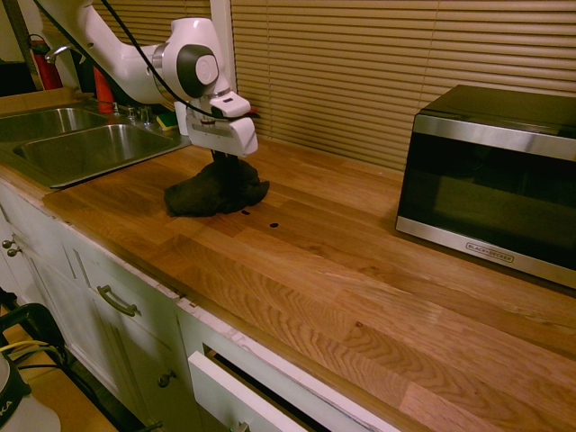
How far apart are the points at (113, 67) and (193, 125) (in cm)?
22.3
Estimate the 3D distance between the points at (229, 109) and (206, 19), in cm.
15.9
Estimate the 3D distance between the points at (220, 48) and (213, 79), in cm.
8.7
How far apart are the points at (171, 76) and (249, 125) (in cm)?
17.2
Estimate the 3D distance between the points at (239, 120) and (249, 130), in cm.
2.8
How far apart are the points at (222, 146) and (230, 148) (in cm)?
2.7
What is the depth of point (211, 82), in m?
0.62
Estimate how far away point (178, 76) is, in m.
0.57
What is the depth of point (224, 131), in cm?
71.7
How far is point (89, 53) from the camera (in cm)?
54.6
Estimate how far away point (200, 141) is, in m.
0.79
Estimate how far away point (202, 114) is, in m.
0.70
